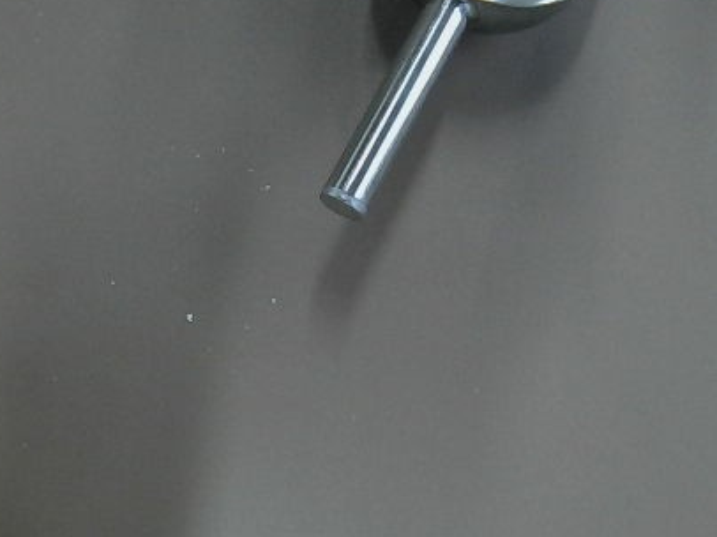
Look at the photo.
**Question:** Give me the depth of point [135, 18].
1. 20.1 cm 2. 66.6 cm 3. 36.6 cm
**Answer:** 3

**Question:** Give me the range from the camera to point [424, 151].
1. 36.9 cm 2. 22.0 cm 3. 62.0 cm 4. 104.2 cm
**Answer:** 1

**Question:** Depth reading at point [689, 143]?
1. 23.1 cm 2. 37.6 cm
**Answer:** 2

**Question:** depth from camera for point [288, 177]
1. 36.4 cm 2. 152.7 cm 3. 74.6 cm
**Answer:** 1

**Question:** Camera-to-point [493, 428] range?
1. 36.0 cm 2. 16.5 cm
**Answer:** 1

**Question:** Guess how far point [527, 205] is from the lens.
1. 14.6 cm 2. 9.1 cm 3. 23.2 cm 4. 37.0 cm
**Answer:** 4

